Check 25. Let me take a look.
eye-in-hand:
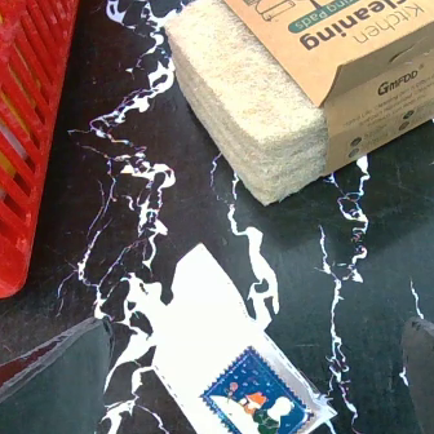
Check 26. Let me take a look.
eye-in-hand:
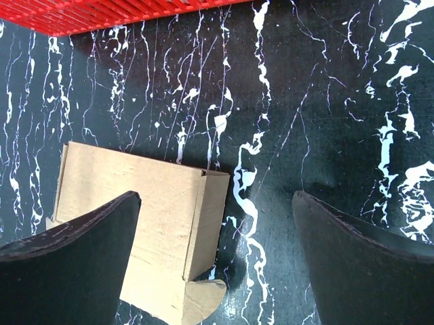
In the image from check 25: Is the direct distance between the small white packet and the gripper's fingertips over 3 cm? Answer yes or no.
Yes
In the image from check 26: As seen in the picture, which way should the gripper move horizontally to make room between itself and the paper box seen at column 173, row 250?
Right
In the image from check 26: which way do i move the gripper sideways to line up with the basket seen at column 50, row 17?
Left
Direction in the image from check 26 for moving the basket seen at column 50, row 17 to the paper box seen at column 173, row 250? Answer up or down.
Down
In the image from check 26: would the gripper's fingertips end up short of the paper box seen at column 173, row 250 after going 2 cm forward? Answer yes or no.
No
